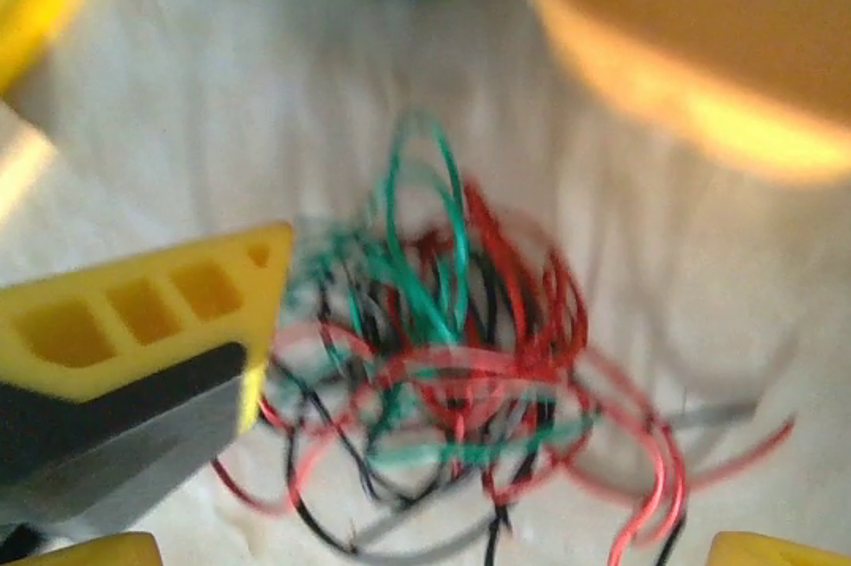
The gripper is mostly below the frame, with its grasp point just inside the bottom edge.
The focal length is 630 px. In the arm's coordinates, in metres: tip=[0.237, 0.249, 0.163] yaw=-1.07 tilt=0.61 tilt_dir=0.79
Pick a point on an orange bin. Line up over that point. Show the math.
Orange bin: pixel (782, 54)
Where the gripper would land: (509, 469)
Gap right in the image ≈ 0.106 m
Gap up in the image ≈ 0.154 m
Image right, in the arm's axes = (cos(yaw), sin(yaw)) = (cos(-1.07), sin(-1.07)) = (0.480, -0.877)
Image up, in the arm's axes = (-sin(yaw), cos(yaw)) = (0.877, 0.480)
Move = gap right × image right + gap up × image up = 0.106 × (0.480, -0.877) + 0.154 × (0.877, 0.480) = (0.186, -0.019) m
Goal = tip + move = (0.237, 0.249) + (0.186, -0.019) = (0.423, 0.230) m
Distance to move = √(0.186² + (-0.019)²) = 0.187 m
Already lined up (within 0.02 m)? 0.187 ≥ 0.02, so no
